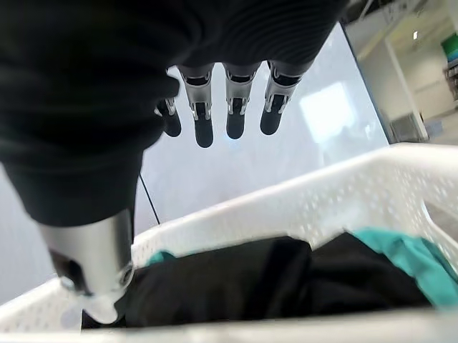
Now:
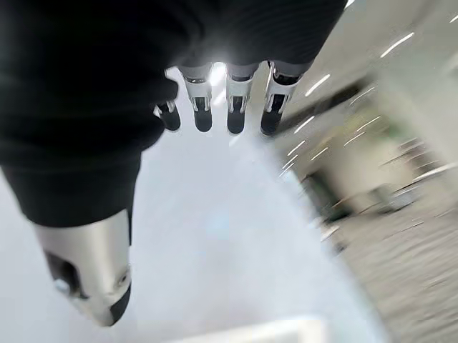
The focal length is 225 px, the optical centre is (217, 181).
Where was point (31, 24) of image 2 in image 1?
on the gripper
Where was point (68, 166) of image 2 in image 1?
on the gripper
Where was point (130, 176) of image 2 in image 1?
on the gripper
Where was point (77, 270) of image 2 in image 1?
on the gripper
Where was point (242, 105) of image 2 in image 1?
on the gripper
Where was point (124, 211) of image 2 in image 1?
on the gripper
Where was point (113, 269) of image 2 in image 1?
on the gripper
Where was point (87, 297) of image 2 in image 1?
on the gripper
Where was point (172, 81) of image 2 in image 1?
on the gripper
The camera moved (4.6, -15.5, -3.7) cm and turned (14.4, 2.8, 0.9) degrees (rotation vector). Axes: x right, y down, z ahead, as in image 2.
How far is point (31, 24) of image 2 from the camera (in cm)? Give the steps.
In image 1: it moves with the camera, so can't triangulate
Depth by eye ≈ 4.1 cm
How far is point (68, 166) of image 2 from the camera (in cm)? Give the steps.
In image 1: it moves with the camera, so can't triangulate
Depth by eye ≈ 4.9 cm
